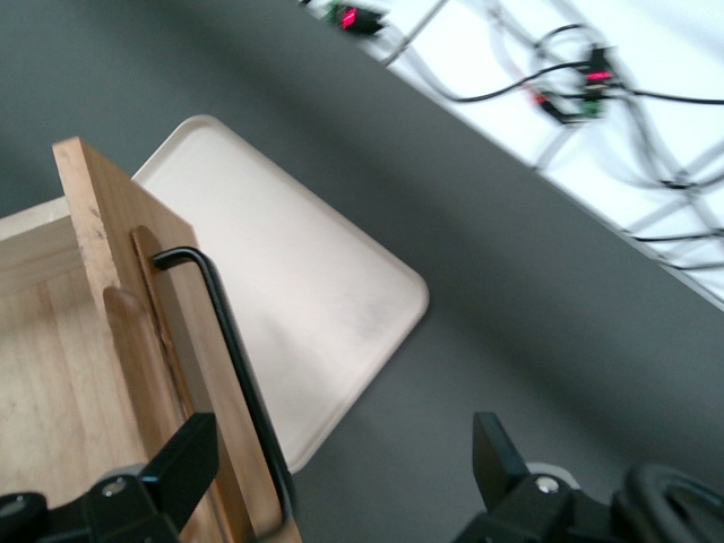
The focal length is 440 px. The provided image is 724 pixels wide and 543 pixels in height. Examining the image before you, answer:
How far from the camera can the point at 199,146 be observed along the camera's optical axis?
0.56 m

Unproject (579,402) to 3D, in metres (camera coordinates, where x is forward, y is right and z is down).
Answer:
(0.482, 0.237, 0.145)

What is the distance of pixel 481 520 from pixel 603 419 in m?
0.48

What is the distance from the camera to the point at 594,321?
49.7cm

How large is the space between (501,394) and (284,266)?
292 mm

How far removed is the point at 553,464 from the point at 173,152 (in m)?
0.59

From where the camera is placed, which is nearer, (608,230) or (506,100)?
(608,230)

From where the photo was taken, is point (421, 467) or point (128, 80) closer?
point (421, 467)

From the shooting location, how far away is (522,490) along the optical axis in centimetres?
9.4

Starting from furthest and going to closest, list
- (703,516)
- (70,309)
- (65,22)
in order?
(65,22) > (70,309) > (703,516)

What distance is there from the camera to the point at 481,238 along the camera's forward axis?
52.3 cm

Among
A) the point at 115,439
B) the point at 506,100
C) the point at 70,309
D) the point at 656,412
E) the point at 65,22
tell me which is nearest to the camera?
the point at 115,439

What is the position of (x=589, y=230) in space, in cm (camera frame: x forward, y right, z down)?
(51.7, 26.6, -5.0)

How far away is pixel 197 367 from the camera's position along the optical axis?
20.2 centimetres

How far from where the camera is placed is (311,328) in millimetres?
512

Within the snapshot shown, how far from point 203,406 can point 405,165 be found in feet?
1.38

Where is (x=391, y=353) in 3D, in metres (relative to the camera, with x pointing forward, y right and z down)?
(0.502, 0.029, 0.094)

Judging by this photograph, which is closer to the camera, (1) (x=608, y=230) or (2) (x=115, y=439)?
(2) (x=115, y=439)

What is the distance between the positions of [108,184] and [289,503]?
0.542ft

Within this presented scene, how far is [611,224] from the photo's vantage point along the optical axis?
518 mm

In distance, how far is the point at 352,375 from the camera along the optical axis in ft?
1.64

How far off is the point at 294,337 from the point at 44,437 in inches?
10.62

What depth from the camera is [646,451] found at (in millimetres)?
469
